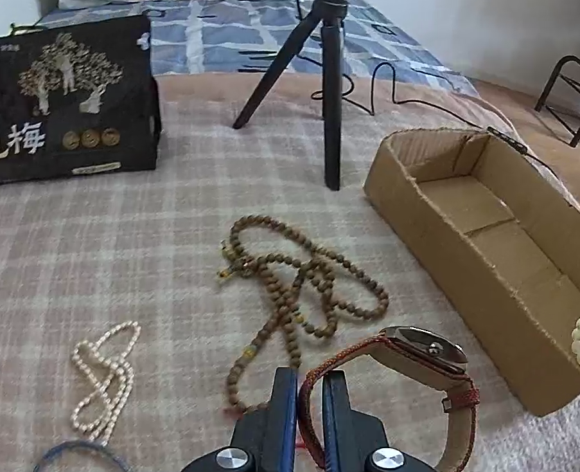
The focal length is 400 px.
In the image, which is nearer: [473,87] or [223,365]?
[223,365]

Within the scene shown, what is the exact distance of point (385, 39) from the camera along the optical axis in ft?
2.88

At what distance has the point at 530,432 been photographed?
0.722 ft

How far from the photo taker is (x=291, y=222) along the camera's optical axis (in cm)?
33.0

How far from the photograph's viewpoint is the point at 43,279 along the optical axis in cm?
25.4

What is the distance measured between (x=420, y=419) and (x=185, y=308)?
0.17 metres

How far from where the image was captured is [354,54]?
0.72 metres

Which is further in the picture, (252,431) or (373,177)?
(373,177)

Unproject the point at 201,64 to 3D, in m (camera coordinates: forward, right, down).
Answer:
(0.583, -0.142, -0.276)

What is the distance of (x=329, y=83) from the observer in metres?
0.34

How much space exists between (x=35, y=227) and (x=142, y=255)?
109 millimetres

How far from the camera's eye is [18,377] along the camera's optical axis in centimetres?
20.0

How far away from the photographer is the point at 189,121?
42.1cm

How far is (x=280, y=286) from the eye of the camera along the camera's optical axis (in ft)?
0.90

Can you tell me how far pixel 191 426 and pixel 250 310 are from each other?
9.0cm

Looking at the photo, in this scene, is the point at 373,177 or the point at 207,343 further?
the point at 373,177

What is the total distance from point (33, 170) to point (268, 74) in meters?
0.25

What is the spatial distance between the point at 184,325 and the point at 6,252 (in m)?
0.17

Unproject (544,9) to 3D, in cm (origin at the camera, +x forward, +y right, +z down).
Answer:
(148.4, 127.7, -122.2)

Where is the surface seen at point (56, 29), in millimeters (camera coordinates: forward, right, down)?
(246, -186, -170)

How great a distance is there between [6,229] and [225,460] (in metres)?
0.32

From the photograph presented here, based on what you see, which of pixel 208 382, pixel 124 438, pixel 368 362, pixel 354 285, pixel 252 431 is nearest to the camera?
pixel 252 431

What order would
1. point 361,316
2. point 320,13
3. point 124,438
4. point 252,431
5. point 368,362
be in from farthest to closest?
1. point 320,13
2. point 361,316
3. point 368,362
4. point 124,438
5. point 252,431
